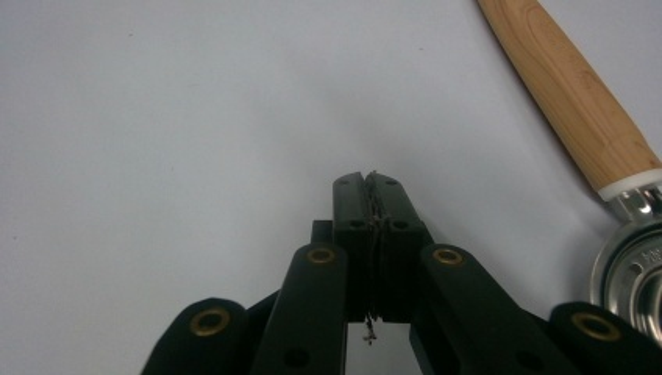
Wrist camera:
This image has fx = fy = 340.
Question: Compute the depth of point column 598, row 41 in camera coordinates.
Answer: 153 mm

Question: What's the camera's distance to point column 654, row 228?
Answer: 110 mm

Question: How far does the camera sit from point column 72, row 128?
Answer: 145 mm

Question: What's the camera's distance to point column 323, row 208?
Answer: 128 mm

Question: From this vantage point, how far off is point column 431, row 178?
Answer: 132 mm

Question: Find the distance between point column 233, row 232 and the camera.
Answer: 126 mm

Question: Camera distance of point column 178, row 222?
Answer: 128 mm

